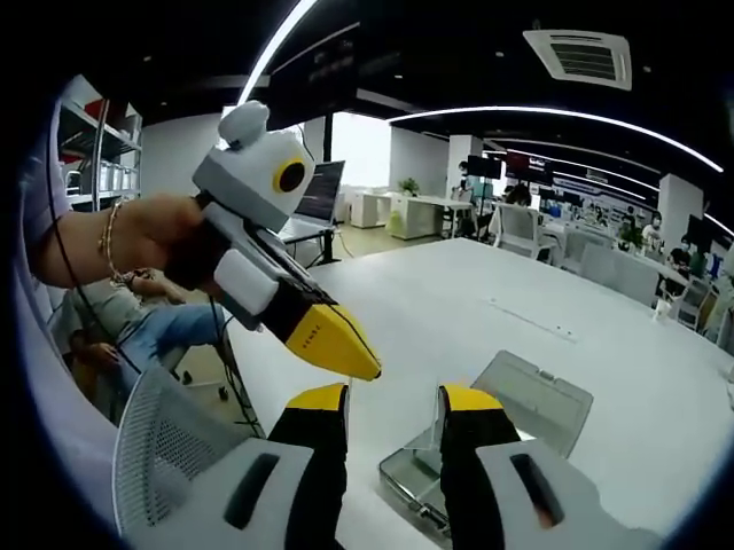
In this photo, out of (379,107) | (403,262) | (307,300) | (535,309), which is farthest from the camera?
(379,107)

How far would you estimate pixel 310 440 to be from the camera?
0.197 feet

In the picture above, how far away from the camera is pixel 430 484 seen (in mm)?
191

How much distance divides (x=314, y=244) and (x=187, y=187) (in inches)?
138.58

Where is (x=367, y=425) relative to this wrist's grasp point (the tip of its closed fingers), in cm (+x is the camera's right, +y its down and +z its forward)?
(-3.5, 13.6, 14.4)

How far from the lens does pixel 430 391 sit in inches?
13.06

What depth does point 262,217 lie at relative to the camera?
0.477 ft

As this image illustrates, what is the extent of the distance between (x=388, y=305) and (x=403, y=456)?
0.39 meters

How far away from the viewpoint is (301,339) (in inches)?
4.06

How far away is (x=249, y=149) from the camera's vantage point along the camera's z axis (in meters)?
0.11

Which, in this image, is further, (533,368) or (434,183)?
(434,183)

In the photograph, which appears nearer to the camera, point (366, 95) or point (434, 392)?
point (434, 392)

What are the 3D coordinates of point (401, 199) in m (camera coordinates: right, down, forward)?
(0.288, -1.392, 4.131)

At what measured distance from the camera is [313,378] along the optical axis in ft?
1.12

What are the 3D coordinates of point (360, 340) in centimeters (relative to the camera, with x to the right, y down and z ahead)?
(-1.3, 3.2, 12.1)

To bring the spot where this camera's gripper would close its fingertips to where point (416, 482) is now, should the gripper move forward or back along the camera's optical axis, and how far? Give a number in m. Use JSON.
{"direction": "forward", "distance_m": 0.065}

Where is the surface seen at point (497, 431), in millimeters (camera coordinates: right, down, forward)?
(37, 51, 62)

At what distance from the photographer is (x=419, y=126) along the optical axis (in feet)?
17.55

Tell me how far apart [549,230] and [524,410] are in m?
2.62

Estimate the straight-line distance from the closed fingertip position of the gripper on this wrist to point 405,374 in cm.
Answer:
26.0

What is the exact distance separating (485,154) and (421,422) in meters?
7.14

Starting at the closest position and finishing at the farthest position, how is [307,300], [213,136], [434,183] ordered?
[307,300] < [213,136] < [434,183]

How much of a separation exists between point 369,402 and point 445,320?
27.6 cm

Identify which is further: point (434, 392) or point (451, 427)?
point (434, 392)

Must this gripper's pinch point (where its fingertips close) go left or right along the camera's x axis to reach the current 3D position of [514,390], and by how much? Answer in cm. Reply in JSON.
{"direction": "right", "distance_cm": 15.6}

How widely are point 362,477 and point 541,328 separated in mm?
506

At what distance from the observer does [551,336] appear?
1.501 ft
